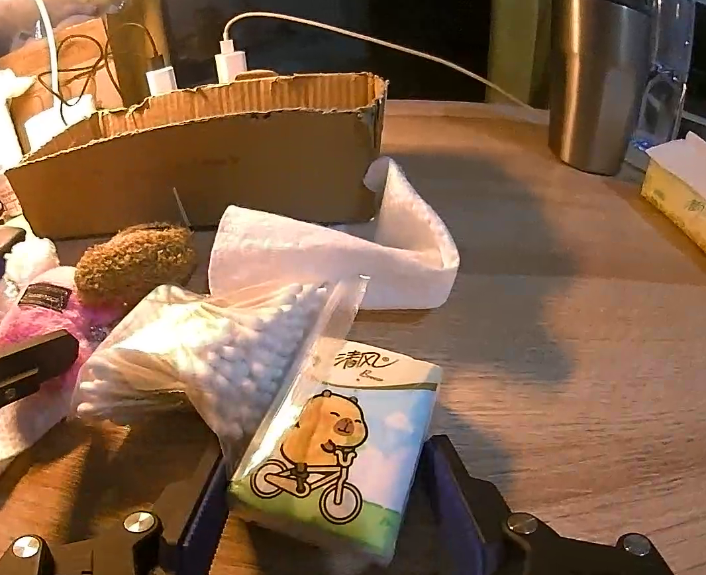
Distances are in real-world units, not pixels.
Operator: how far apart the spot at [263, 476] and the spot at [673, 371]
Robot: 18 cm
Operator: So how far is the spot at [19, 197] from the spot at [371, 466]?
Robot: 29 cm
Operator: Which one is closer up, the spot at [115, 437] or the spot at [650, 232]?
Robot: the spot at [115, 437]
Operator: What's the depth to the spot at [673, 371]?
Robot: 14 cm
